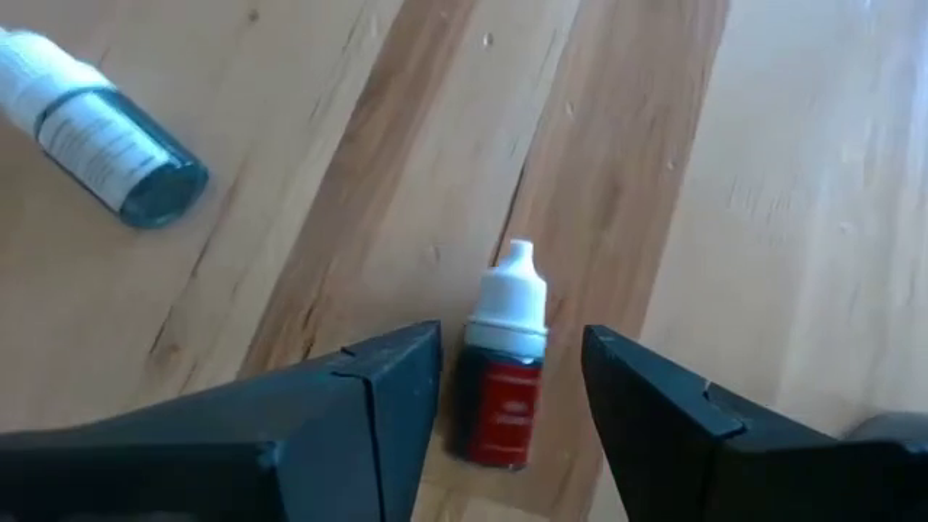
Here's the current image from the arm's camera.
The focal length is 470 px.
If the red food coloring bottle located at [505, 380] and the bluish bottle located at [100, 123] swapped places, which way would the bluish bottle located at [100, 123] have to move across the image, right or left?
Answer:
right
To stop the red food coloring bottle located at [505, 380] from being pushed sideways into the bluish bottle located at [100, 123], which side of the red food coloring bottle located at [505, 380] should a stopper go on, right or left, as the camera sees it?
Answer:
left
